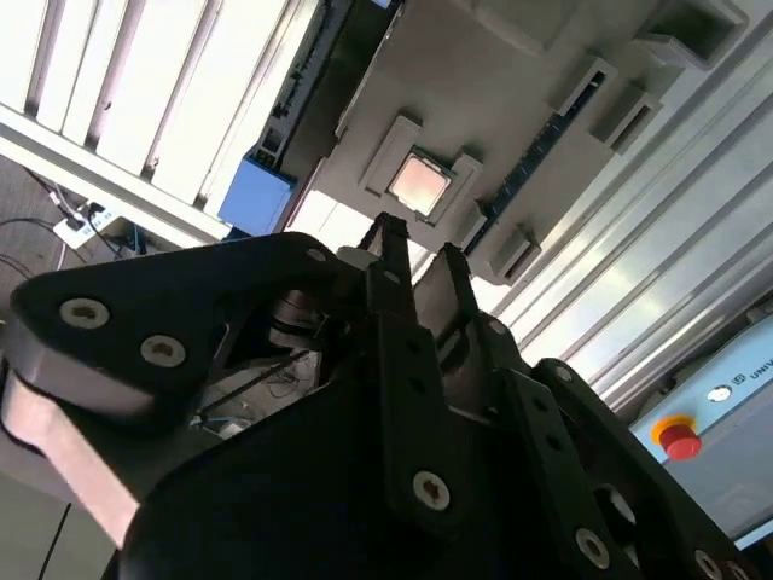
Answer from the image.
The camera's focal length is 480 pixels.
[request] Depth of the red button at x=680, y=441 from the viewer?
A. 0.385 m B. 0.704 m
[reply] A
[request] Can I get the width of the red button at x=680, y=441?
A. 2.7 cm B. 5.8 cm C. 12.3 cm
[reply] A
